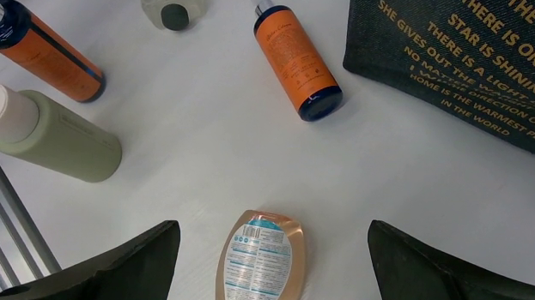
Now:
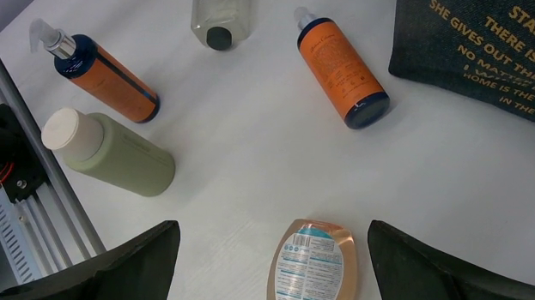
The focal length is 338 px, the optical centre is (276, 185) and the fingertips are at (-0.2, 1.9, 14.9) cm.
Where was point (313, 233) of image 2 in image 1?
[262, 225]
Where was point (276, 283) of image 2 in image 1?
[225, 274]
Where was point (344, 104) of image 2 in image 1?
[299, 95]
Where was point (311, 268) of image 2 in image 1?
[260, 260]
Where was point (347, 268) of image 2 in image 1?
[295, 259]
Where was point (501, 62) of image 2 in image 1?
[442, 65]
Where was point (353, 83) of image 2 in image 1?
[308, 75]
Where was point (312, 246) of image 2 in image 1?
[261, 237]
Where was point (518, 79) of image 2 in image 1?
[456, 82]
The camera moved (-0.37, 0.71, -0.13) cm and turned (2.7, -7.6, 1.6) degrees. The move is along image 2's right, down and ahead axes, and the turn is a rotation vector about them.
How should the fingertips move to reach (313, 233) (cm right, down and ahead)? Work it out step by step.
In image 1: (262, 225)
Lens distortion: small
With the camera's turn undone = (262, 225) rotated by (-2.7, 7.6, -1.6) degrees = (308, 241)
Disparity in y = 241 - 233 = 8 px, too small to triangulate
Depth by eye ≈ 34.2 cm
Right of the camera = (x - centre x) · depth / focal length = (313 - 276) · 34.2 / 338 = 3.7 cm
Down from the camera = (y - centre y) · depth / focal length = (233 - 185) · 34.2 / 338 = 4.9 cm
From the fingertips = (right, down, depth) - fingertips = (3.7, 4.9, 34.2) - (-0.2, 1.9, 14.9) = (3.9, 3.0, 19.3) cm
Between the fingers? no
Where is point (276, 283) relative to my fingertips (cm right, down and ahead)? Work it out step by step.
In image 1: (225, 274)
Lens distortion: small
With the camera's turn undone = (225, 274) rotated by (-2.7, 7.6, -1.6) degrees = (273, 291)
Disparity in y = 291 - 283 = 8 px, too small to triangulate
Depth by eye ≈ 34.2 cm
Right of the camera = (x - centre x) · depth / focal length = (276 - 276) · 34.2 / 338 = 0.0 cm
Down from the camera = (y - centre y) · depth / focal length = (283 - 185) · 34.2 / 338 = 9.9 cm
From the fingertips = (right, down, depth) - fingertips = (0.0, 9.9, 34.2) - (-0.2, 1.9, 14.9) = (0.2, 8.0, 19.3) cm
Between the fingers? no
